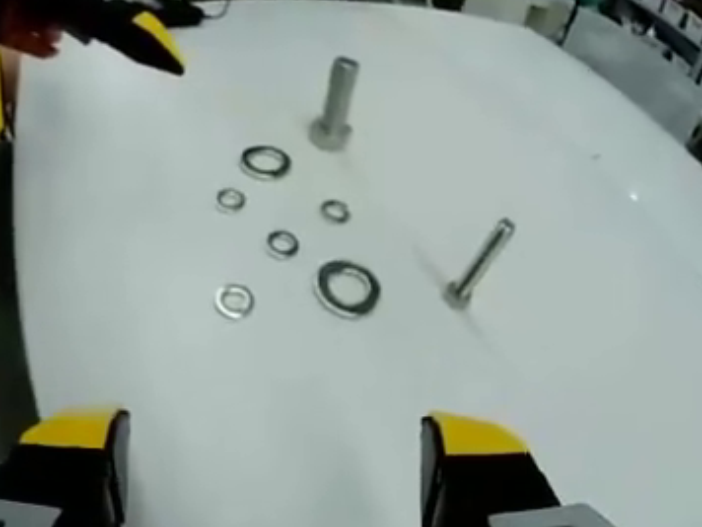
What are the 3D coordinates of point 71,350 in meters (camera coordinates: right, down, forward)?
(-0.121, 0.042, 0.153)

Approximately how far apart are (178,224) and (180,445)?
0.407ft

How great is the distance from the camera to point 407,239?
0.260 meters

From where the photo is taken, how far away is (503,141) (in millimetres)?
398

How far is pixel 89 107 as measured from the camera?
270 mm

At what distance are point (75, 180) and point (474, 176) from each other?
29.8 cm

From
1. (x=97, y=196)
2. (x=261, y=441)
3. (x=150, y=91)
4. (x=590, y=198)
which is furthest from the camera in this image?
(x=590, y=198)

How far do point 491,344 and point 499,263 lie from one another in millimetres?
66

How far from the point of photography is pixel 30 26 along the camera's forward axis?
0.596 feet

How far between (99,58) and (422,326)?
1.269 ft

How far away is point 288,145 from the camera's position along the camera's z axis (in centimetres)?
29.4

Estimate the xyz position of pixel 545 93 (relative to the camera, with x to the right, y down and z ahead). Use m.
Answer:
(0.317, -0.251, 0.568)

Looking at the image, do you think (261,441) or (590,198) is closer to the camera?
(261,441)

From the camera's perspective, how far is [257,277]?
21.0 centimetres

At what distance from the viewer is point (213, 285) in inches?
7.85

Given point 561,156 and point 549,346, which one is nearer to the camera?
point 549,346

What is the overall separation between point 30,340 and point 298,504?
13.9 centimetres

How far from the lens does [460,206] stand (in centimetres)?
29.9

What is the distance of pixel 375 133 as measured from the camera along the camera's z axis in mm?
336

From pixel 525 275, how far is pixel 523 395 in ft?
0.299

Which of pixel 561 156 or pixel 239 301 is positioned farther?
pixel 561 156

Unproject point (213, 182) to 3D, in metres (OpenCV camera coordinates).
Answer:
(-0.084, -0.051, 0.247)

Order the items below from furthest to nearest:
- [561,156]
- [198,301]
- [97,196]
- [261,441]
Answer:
[561,156]
[97,196]
[198,301]
[261,441]
